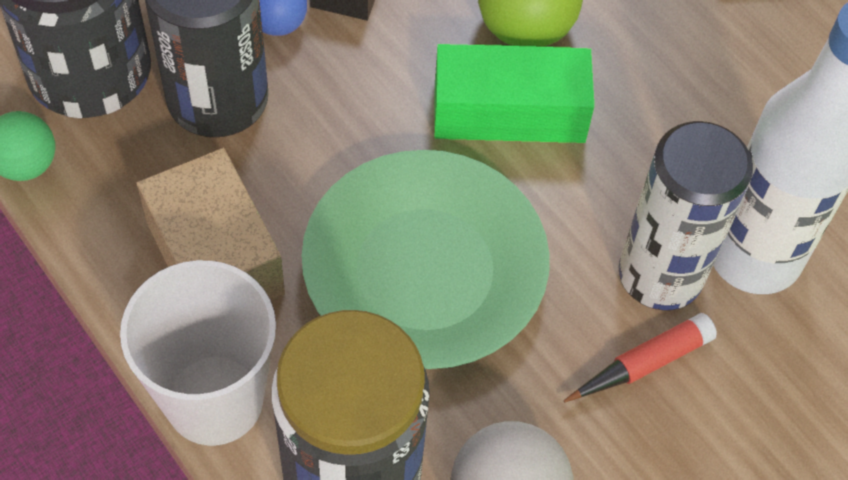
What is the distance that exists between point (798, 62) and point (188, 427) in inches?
18.65

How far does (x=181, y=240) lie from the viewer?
0.840 metres

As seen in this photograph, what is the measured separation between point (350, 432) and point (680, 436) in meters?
0.245

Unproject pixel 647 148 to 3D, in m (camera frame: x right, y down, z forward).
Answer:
(0.144, -0.059, 0.942)

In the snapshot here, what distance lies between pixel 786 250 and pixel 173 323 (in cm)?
35.2

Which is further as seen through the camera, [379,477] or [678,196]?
[678,196]

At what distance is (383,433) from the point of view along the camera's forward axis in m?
0.686

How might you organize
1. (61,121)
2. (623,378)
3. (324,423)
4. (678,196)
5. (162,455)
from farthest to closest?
(162,455), (61,121), (623,378), (678,196), (324,423)

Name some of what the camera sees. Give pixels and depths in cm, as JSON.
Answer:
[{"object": "ball", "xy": [24, 146], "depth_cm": 88.1}, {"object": "cup", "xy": [202, 348], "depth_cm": 84.6}]

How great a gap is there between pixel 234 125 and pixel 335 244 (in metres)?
0.106

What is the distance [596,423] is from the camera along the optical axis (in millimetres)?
849

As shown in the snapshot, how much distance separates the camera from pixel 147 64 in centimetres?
93.9

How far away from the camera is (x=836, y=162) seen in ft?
2.518

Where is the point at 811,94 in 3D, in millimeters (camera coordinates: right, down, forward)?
(198, -74, 749)

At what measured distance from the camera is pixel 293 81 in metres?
0.957

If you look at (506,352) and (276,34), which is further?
(276,34)

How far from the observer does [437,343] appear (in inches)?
33.78

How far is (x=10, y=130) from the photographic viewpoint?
2.889 ft
